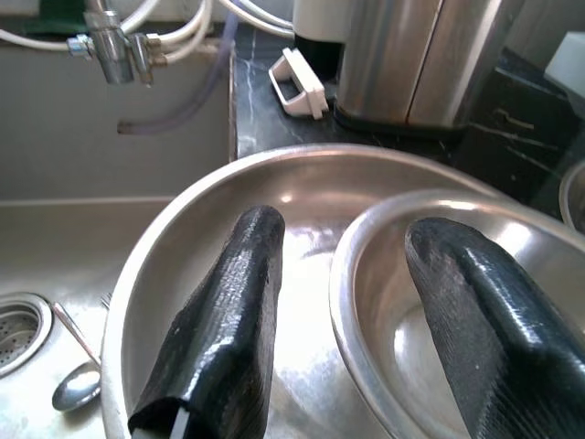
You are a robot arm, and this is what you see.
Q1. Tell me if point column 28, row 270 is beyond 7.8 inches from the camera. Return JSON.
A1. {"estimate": true}

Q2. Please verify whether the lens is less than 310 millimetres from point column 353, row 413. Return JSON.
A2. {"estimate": true}

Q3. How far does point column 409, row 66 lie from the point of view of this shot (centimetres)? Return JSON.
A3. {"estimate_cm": 25.9}

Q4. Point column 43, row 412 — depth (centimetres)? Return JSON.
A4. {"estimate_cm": 34.8}

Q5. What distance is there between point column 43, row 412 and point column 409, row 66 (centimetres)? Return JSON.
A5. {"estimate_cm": 44.3}

